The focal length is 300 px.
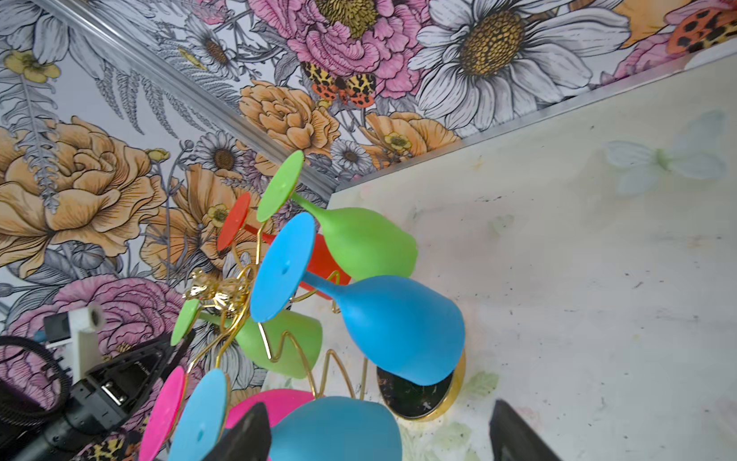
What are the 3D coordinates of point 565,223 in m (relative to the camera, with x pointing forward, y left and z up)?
(0.383, -0.258, 0.008)

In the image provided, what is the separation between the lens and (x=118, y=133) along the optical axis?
2.267ft

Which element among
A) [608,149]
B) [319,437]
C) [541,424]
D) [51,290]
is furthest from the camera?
[51,290]

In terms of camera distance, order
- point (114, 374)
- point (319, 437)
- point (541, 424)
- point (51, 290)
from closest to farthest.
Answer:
point (319, 437) < point (541, 424) < point (114, 374) < point (51, 290)

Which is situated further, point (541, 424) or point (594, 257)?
point (594, 257)

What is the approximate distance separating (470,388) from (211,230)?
70.2cm

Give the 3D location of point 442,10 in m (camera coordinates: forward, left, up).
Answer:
(0.437, -0.106, 0.291)

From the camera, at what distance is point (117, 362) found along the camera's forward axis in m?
0.342

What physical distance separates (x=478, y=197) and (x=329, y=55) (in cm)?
36.5

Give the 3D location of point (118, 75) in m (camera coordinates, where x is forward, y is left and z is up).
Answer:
(0.700, 0.551, 0.320)

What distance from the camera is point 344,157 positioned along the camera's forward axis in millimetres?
849

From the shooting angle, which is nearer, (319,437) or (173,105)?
(319,437)

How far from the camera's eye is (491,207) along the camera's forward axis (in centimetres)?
48.2

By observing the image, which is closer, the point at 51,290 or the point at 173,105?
the point at 51,290

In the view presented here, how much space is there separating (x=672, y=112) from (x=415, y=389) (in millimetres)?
457

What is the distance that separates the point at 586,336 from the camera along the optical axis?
12.33 inches

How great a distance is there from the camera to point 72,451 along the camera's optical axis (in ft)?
1.129

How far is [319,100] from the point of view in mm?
687

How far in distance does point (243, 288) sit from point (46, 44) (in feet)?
2.425

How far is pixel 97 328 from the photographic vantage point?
0.388 m

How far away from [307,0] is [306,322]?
469 mm

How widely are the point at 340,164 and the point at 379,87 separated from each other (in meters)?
0.328

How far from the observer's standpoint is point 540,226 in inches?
16.03
